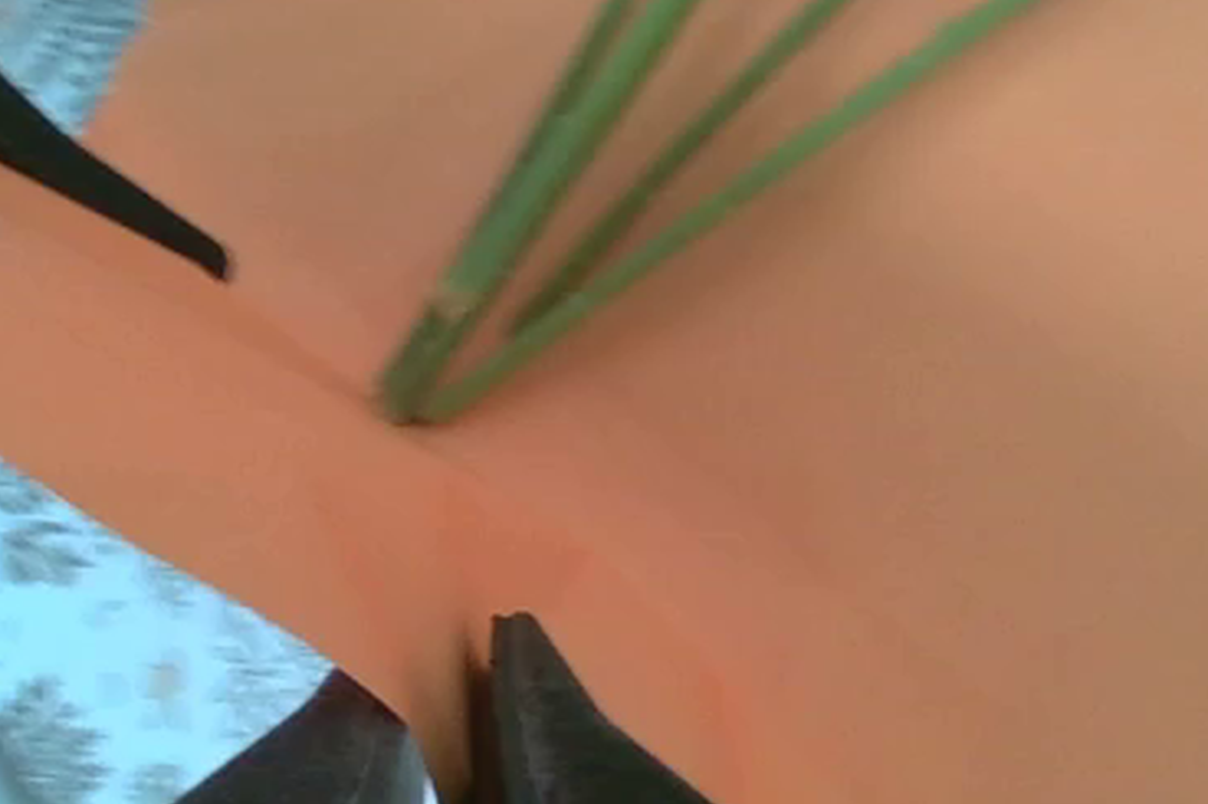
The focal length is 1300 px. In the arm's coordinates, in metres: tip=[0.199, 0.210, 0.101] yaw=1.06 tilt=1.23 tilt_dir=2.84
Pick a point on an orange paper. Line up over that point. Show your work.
Orange paper: at (1042, 484)
Spot straight below the gripper: (454, 636)
Gap right in the image ≈ 0.056 m
Gap up in the image ≈ 0.033 m
Image right, in the arm's axes = (cos(yaw), sin(yaw)) = (cos(1.06), sin(1.06)) = (0.489, 0.872)
Image up, in the arm's axes = (-sin(yaw), cos(yaw)) = (-0.872, 0.489)
Move = gap right · image right + gap up · image up = 0.056 · (0.489, 0.872) + 0.033 · (-0.872, 0.489) = (-0.001, 0.065) m
Target = tip + move = (0.199, 0.210) + (-0.001, 0.065) = (0.198, 0.275) m
Length of the move = √((-0.001)² + 0.065²) = 0.065 m
Already lined up (within 0.02 m)? 0.065 ≥ 0.02, so no
